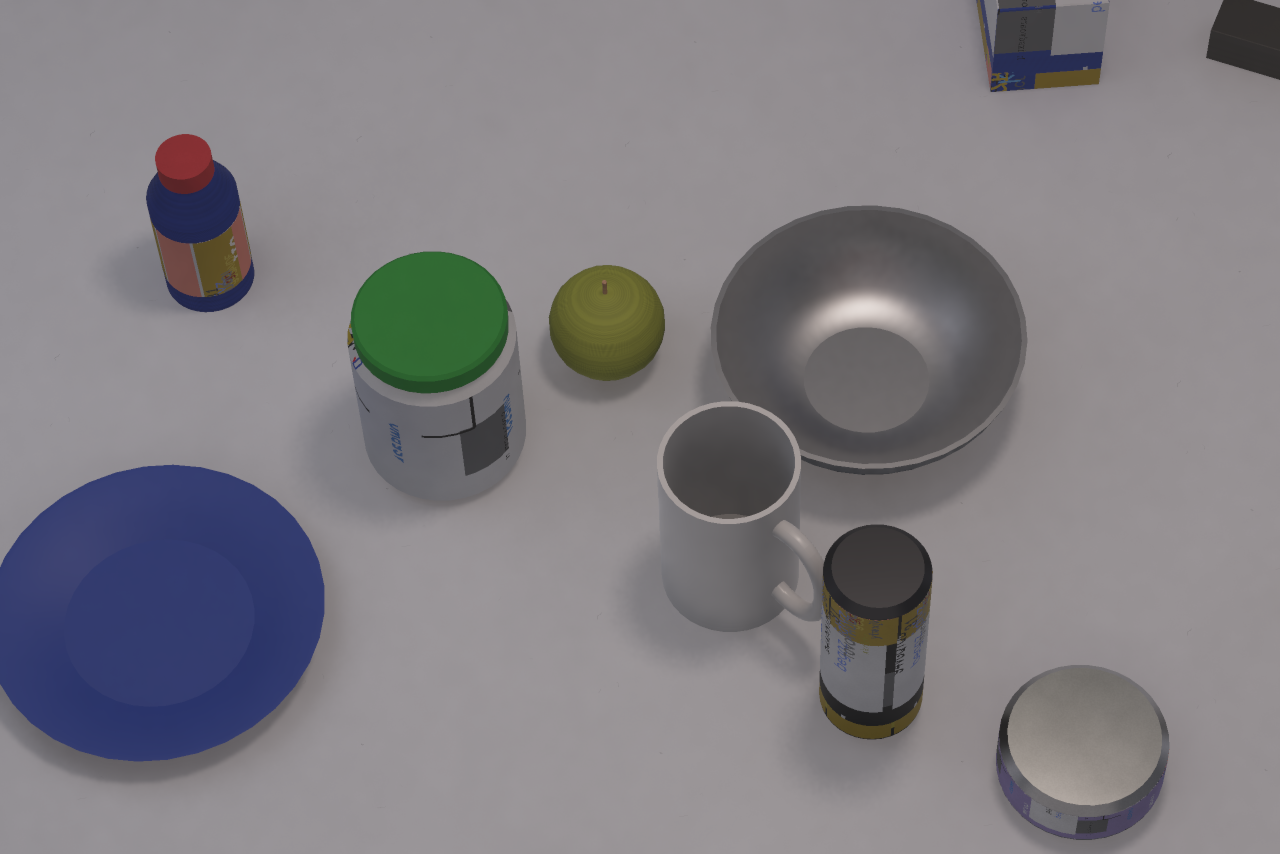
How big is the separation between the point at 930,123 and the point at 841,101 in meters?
0.053

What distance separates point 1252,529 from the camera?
6.179 ft

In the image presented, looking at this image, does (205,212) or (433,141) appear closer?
(205,212)

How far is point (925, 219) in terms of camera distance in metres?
1.936

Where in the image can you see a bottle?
(199, 226)

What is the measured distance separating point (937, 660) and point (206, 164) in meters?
0.466

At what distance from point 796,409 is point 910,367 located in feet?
0.223

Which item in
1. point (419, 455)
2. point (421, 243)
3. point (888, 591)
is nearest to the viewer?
point (888, 591)

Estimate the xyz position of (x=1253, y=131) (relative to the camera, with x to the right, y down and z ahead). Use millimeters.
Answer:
(348, -167, 2022)

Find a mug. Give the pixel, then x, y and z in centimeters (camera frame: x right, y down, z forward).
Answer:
(737, 554), at (4.9, 6.4, 179.1)

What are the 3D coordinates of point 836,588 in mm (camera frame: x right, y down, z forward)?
(95, 78, 1718)

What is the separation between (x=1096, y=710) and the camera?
1790 mm

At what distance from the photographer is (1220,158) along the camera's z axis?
201.2cm

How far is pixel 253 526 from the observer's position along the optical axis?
6.190 feet

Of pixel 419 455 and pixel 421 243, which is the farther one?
pixel 421 243

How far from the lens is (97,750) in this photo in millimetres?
1813

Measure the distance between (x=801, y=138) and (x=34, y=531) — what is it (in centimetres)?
48.8

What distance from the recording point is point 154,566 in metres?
1.885

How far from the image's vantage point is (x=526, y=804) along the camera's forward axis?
180.9cm
